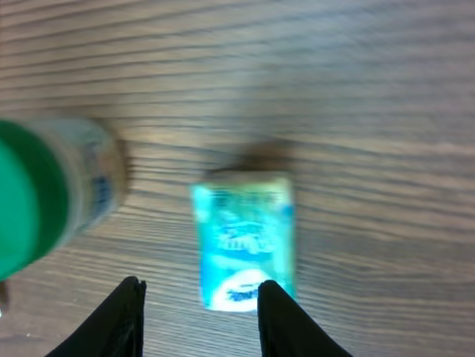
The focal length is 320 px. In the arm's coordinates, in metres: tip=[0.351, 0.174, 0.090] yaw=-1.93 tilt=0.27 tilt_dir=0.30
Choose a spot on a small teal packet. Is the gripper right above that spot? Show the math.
Small teal packet: pixel (242, 199)
Where the gripper would land: (232, 219)
Gap right in the image ≈ 0.005 m
Gap up in the image ≈ 0.010 m
Image right, in the arm's axes = (cos(yaw), sin(yaw)) = (cos(-1.93), sin(-1.93)) = (-0.352, -0.936)
Image up, in the arm's axes = (-sin(yaw), cos(yaw)) = (0.936, -0.352)
Move = gap right × image right + gap up × image up = 0.005 × (-0.352, -0.936) + 0.010 × (0.936, -0.352) = (0.008, -0.008) m
New position = tip + move = (0.351, 0.174) + (0.008, -0.008) = (0.359, 0.166) m
Distance to move = √(0.008² + (-0.008)²) = 0.011 m
Lined up (within 0.02 m)? 0.011 < 0.02, so yes
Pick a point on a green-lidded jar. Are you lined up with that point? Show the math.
Green-lidded jar: pixel (9, 183)
Where the gripper would land: (232, 219)
Gap right in the image ≈ -0.077 m
Gap up in the image ≈ 0.027 m
Image right, in the arm's axes = (cos(yaw), sin(yaw)) = (cos(-1.93), sin(-1.93)) = (-0.352, -0.936)
Image up, in the arm's axes = (-sin(yaw), cos(yaw)) = (0.936, -0.352)
Move = gap right × image right + gap up × image up = -0.077 × (-0.352, -0.936) + 0.027 × (0.936, -0.352) = (0.052, 0.063) m
New position = tip + move = (0.351, 0.174) + (0.052, 0.063) = (0.403, 0.237) m
Distance to move = √(0.052² + 0.063²) = 0.082 m
Lined up (within 0.02 m)? 0.082 ≥ 0.02, so no
